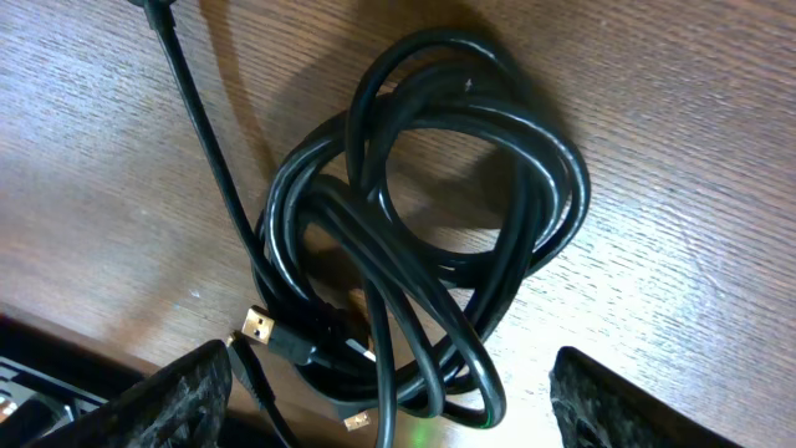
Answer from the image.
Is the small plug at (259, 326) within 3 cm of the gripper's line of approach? no
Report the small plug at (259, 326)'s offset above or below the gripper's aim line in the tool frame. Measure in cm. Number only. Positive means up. -3.6
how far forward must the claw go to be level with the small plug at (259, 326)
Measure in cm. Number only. 6.0
